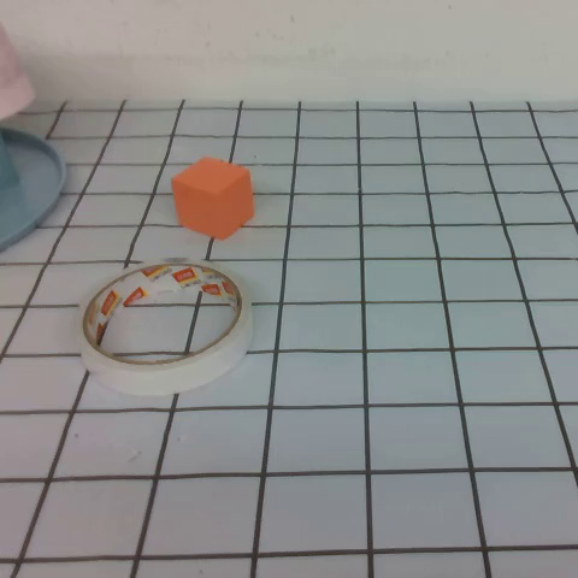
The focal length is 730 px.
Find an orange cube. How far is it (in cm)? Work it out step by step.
Position in the image: (212, 189)
Opposite edges: (208, 158), (218, 238)
Apparent size = √((218 - 208)² + (238 - 158)²) = 81 px
True size ≈ 5.6 cm
Distance from the camera = focal length × true size / apparent size = 730 × 5.6 / 81 = 50.5 cm
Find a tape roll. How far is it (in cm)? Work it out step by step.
Position in the image: (129, 376)
Opposite edges: (77, 335), (250, 320)
Apparent size = √((250 - 77)² + (335 - 320)²) = 174 px
True size ≈ 9.0 cm
Distance from the camera = focal length × true size / apparent size = 730 × 9.0 / 174 = 37.8 cm
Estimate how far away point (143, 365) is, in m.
0.36
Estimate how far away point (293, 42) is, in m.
0.62
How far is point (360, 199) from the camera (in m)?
0.53
